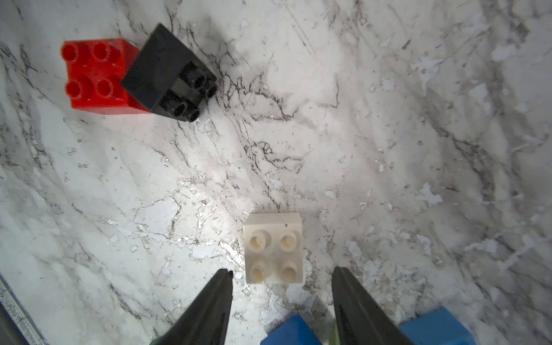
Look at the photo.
From where the picture was taken, the white brick located at 272,248 is about 12 centimetres away.
